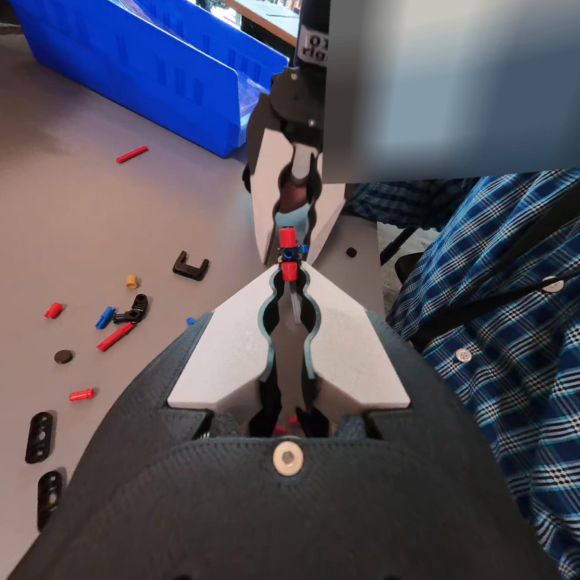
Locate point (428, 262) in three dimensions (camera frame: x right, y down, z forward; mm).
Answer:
(146, -29, 257)

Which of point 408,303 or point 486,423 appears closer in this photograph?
point 486,423

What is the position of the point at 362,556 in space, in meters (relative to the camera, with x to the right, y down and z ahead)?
(0.011, 0.042, 0.038)

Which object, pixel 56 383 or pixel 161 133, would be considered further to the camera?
pixel 161 133

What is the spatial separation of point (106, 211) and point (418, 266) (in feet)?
1.06

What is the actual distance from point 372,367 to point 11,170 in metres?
0.32

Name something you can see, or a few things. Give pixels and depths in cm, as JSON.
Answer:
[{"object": "blue bin", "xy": [150, 78], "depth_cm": 28.9}, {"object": "grey table", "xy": [78, 219], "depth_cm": 20.6}, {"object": "small red-and-blue lego assembly", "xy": [289, 253], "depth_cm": 11.8}]

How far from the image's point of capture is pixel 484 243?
0.19 metres

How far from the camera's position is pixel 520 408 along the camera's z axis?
5.69 inches

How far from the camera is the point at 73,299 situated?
0.17 m

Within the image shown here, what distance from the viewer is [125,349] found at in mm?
162

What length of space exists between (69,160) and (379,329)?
12.77 inches

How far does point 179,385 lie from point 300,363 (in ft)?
0.48

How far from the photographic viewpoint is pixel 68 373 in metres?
0.14

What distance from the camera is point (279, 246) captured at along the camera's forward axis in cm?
27.6

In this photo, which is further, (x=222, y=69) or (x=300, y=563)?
(x=222, y=69)

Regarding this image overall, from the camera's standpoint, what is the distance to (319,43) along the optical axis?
17.0 cm

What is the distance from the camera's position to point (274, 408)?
0.17m
